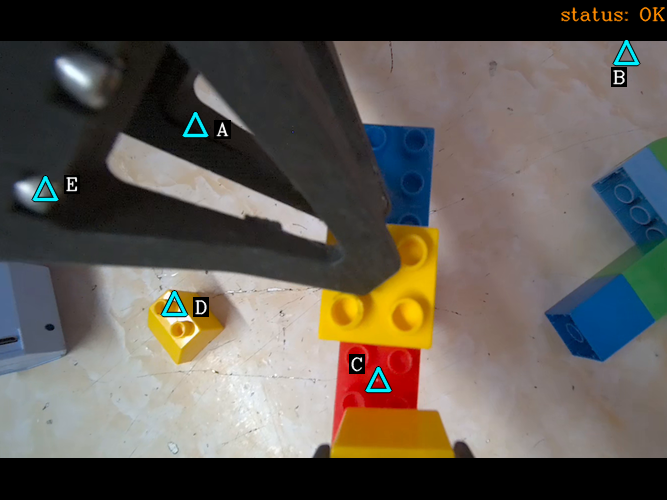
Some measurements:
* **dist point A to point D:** 14.2 cm
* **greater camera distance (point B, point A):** point B
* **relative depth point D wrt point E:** 15.4 cm
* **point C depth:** 11.3 cm
